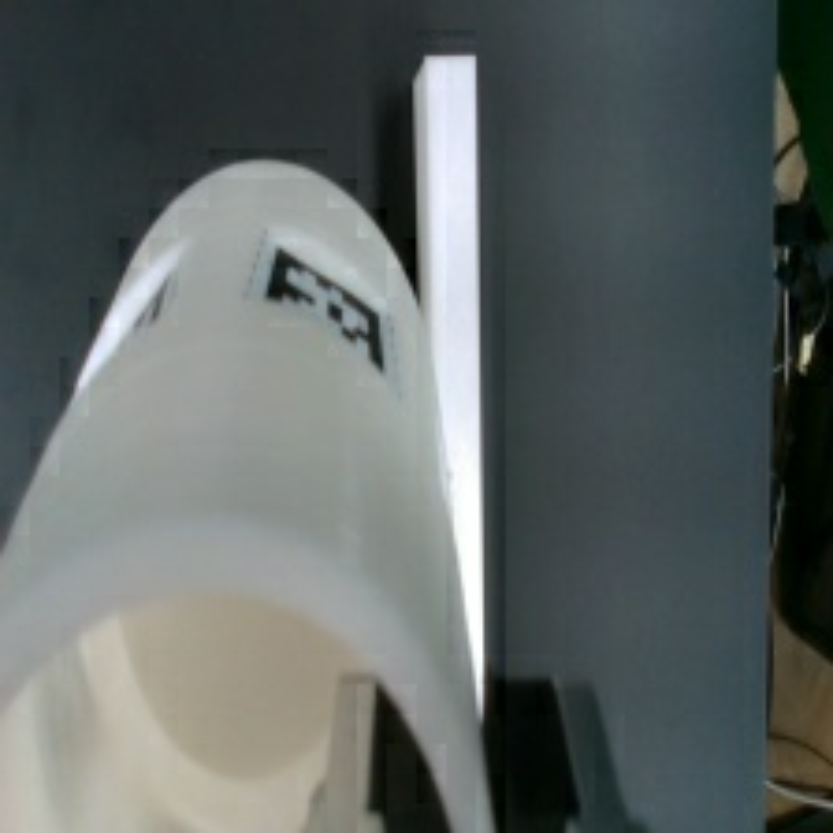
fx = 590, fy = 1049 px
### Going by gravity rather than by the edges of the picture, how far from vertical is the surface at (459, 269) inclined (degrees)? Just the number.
87

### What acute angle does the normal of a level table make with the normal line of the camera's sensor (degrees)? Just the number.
12

